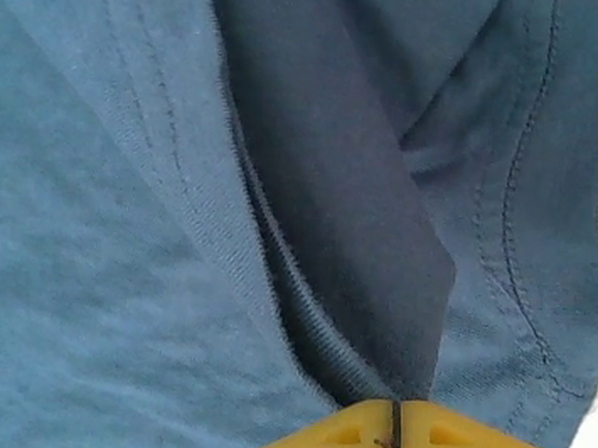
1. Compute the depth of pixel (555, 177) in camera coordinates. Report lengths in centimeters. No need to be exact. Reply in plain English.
The depth of pixel (555, 177) is 13 centimeters.
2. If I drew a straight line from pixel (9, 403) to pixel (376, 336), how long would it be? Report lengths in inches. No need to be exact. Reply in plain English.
The Euclidean distance from pixel (9, 403) to pixel (376, 336) measures 6 inches.
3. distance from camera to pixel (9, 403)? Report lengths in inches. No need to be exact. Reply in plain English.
Looking through the camera, pixel (9, 403) is about 9 inches away.
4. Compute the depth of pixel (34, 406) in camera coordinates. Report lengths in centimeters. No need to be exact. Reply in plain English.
The z-distance from the camera to pixel (34, 406) is 22 centimeters.
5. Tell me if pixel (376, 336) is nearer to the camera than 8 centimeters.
no
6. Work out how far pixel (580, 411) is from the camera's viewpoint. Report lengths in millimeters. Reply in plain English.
The camera is separated from pixel (580, 411) by 145 millimeters.
